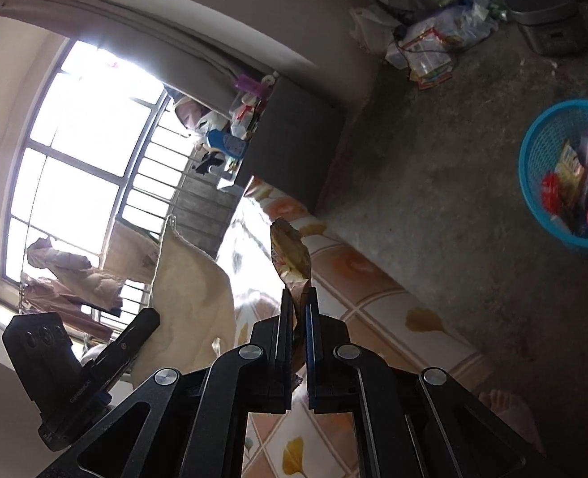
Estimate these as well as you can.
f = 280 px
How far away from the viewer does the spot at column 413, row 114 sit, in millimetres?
877 mm
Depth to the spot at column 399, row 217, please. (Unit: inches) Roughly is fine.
32 in
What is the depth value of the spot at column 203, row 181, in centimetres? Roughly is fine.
238 cm
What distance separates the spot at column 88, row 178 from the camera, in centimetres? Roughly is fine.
203 cm
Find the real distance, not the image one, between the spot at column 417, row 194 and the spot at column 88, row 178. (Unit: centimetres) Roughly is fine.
267 cm
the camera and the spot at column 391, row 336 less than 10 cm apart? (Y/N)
N
